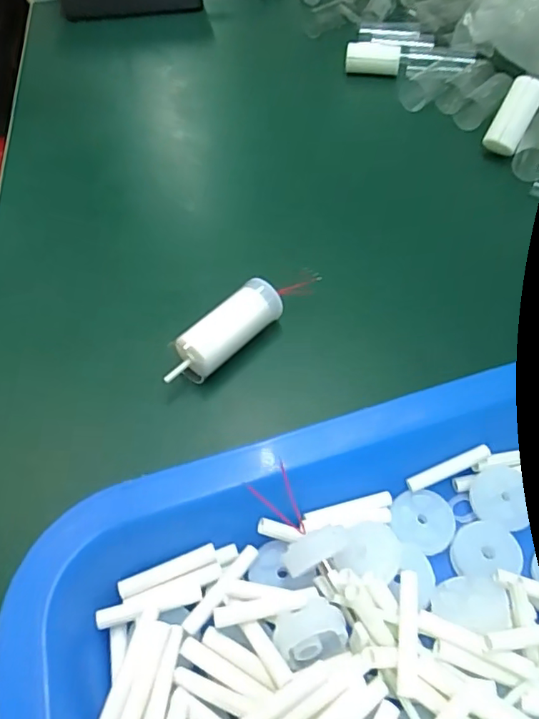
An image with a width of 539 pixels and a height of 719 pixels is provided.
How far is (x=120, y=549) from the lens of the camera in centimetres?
16.2

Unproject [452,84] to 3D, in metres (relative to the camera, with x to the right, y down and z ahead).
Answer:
(0.133, -0.200, 0.386)

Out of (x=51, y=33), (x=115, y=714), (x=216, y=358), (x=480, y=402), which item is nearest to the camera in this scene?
(x=115, y=714)

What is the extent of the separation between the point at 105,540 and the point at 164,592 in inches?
0.94

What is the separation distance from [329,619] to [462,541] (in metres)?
0.06

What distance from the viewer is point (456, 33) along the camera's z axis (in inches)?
16.17

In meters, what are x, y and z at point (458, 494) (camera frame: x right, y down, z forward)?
(0.066, 0.047, 0.189)

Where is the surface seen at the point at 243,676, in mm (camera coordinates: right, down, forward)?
(-7, 85, 146)

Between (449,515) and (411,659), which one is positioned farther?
(449,515)

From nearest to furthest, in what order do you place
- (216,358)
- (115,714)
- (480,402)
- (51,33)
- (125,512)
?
(115,714) → (125,512) → (480,402) → (216,358) → (51,33)

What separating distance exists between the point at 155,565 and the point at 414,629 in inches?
3.05

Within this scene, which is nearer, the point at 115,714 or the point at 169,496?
the point at 115,714

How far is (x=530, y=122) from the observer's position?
325 millimetres

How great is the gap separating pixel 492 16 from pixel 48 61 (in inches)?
14.94

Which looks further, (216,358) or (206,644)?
(216,358)

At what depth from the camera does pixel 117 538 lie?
15.9cm

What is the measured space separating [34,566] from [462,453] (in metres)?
0.14

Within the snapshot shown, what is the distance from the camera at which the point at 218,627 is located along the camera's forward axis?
0.15 meters

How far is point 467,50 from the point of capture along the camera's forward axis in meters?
0.40

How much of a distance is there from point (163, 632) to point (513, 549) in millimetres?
111

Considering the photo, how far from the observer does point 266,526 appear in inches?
6.71

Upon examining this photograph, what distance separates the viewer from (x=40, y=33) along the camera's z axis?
1.702ft

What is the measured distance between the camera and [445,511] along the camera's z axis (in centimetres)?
17.8
